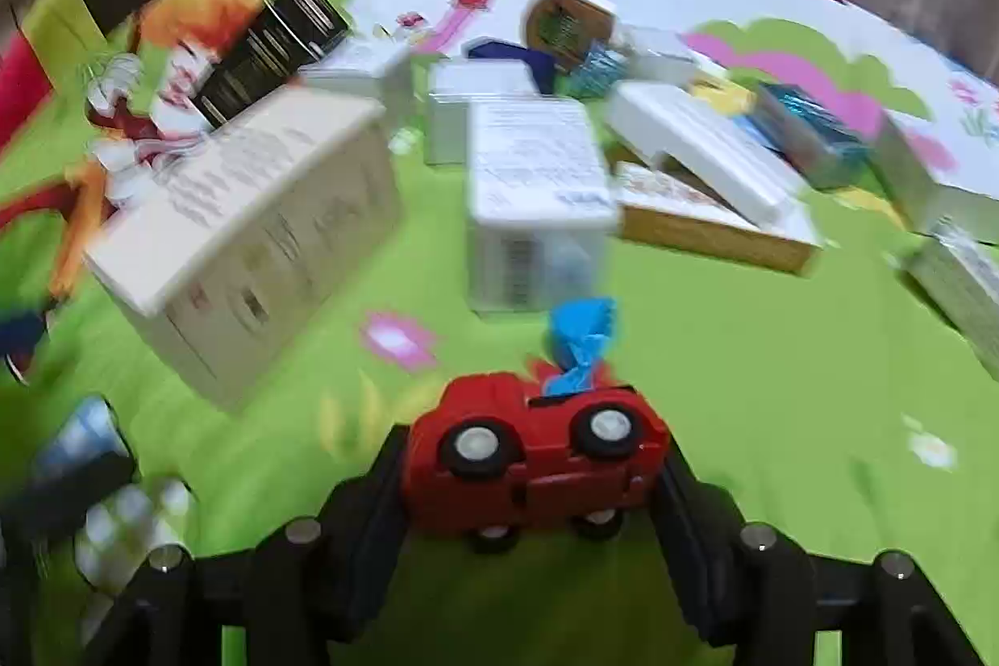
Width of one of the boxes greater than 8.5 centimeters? No.
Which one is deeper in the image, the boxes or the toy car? The more distant is the boxes.
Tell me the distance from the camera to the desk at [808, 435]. It's 13.0 centimeters away.
